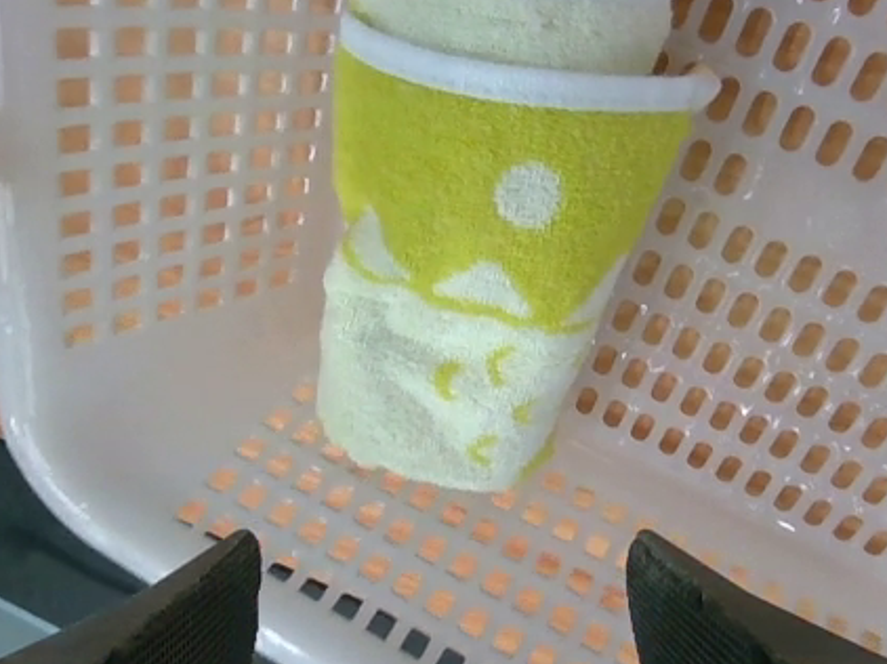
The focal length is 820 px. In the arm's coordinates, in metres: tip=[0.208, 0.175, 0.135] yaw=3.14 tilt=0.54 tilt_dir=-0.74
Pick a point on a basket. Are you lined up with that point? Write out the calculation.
Basket: pixel (854, 387)
Where the gripper would land: (571, 376)
Gap right in the picture ~ 0.070 m
Gap up in the picture ~ -0.009 m
Picture right, in the arm's axes = (cos(yaw), sin(yaw)) = (cos(3.14), sin(3.14)) = (-1.000, 0.002)
Picture up, in the arm's axes = (-sin(yaw), cos(yaw)) = (-0.002, -1.000)
Move = gap right * picture right + gap up * picture up = 0.070 * (-1.000, 0.002) + (-0.009) * (-0.002, -1.000) = (-0.070, 0.009) m
Goal = tip + move = (0.208, 0.175) + (-0.070, 0.009) = (0.138, 0.184) m
Distance to move = sqrt((-0.070)**2 + 0.009**2) = 0.071 m
Lined up (within 0.02 m)? 0.071 >= 0.02, so no
